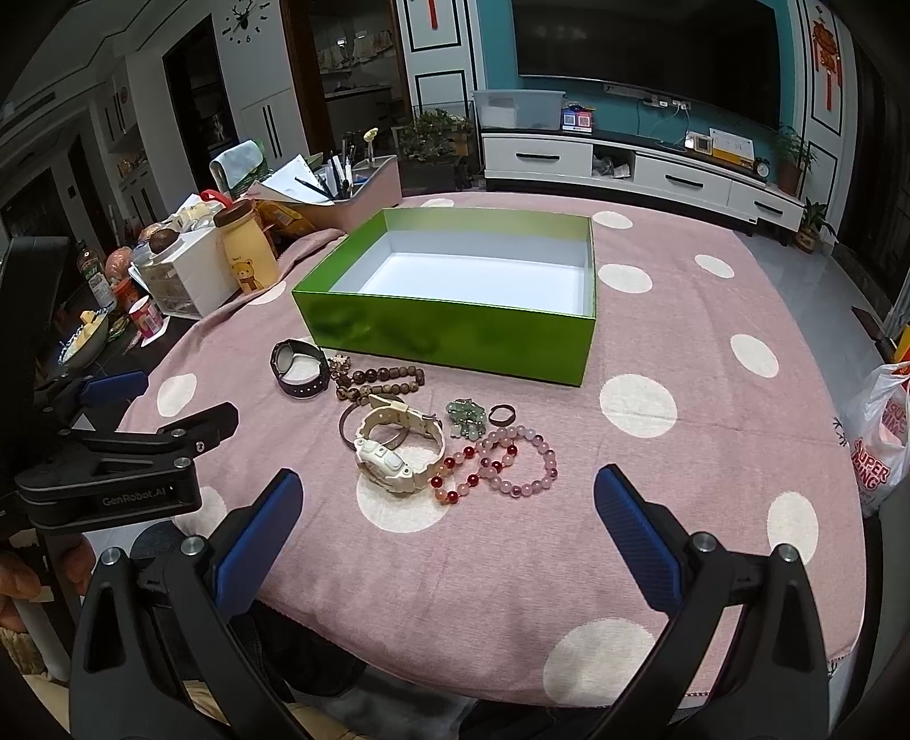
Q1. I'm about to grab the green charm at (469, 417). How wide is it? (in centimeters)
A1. Just about 2.7 centimeters.

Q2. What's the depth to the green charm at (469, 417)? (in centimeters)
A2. Looks like 26.9 centimeters.

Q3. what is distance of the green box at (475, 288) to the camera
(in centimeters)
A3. 40.1 centimeters or so.

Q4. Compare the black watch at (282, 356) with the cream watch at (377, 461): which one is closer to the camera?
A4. Looks like the cream watch.

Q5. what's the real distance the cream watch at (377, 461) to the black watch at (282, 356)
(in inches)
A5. My estimate is 7.5 inches.

